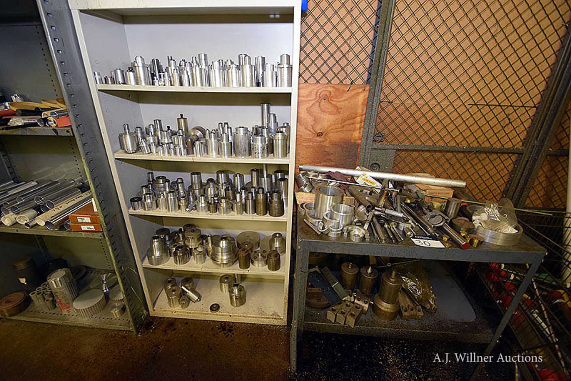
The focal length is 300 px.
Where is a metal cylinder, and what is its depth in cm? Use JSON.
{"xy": [387, 295], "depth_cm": 131.2}
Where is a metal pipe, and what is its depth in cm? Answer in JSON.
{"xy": [387, 175], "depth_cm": 135.2}
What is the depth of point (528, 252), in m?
1.032
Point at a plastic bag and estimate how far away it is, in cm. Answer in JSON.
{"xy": [497, 217], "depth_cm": 115.5}
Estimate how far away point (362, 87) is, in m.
1.451
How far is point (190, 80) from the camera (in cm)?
119.1
